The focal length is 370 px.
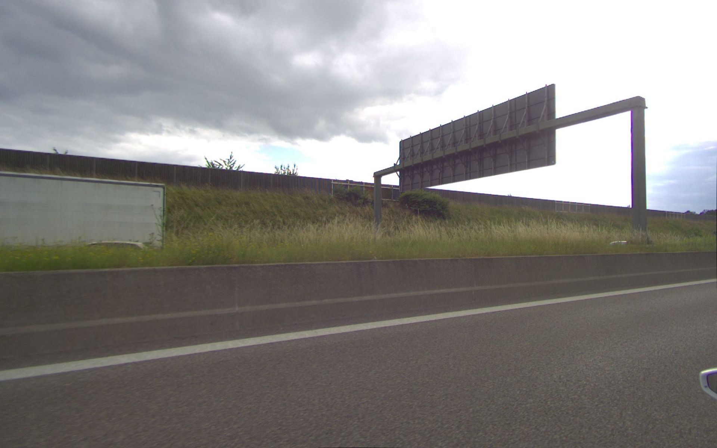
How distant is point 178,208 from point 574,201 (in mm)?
68396

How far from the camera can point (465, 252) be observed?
8468mm

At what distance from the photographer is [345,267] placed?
6.47m

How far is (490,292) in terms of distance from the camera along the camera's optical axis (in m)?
8.12

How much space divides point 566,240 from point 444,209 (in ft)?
115

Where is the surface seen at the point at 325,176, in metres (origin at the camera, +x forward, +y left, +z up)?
(41.44, 4.05, 5.43)

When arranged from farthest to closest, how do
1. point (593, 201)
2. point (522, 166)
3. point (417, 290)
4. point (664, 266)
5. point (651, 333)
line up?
point (593, 201) → point (522, 166) → point (664, 266) → point (417, 290) → point (651, 333)

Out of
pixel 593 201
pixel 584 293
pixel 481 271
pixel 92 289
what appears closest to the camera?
pixel 92 289

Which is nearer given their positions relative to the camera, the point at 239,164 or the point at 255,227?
the point at 255,227

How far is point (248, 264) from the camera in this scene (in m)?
5.63

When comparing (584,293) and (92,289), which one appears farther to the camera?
(584,293)

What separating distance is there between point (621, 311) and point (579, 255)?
350 cm

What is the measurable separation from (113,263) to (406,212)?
3858cm

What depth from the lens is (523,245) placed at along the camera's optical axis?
9.61 m

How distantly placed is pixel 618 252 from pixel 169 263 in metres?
12.2

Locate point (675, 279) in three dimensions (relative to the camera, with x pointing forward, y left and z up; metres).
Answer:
(11.47, -9.81, -1.59)

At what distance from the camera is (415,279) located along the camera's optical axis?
7167mm

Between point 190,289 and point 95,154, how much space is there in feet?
108

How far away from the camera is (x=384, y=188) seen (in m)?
45.3

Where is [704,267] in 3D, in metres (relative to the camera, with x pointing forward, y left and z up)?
(14.21, -13.28, -1.51)

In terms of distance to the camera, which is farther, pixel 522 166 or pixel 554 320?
pixel 522 166

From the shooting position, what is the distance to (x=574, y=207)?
66262 millimetres

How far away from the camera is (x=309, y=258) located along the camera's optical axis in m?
6.19
